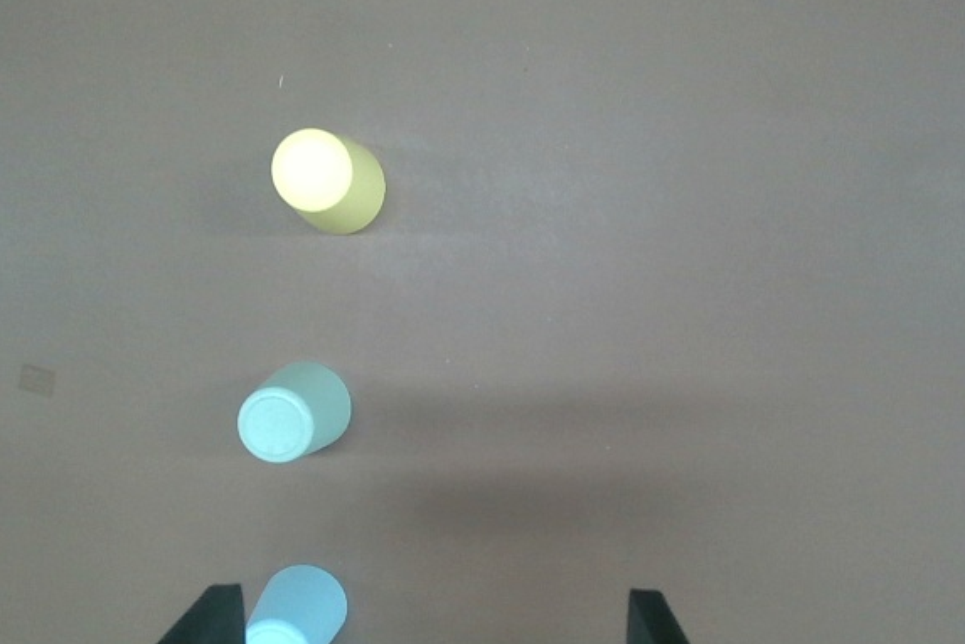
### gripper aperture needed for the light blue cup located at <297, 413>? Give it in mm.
64 mm

